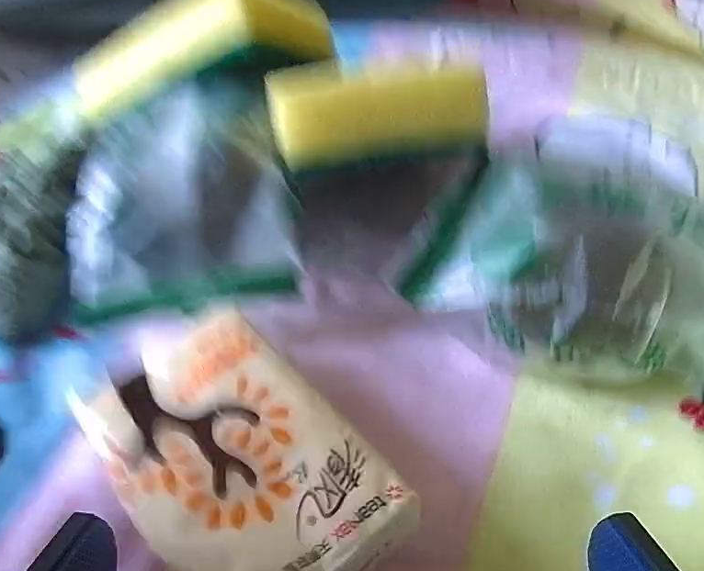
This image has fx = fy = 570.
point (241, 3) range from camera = 161 mm
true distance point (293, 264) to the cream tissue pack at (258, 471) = 60 mm
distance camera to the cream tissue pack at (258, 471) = 108 mm
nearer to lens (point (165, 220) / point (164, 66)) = Point (165, 220)
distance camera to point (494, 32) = 356 mm
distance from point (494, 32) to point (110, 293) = 320 mm
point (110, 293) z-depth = 146 mm
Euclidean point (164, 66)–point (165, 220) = 68 mm
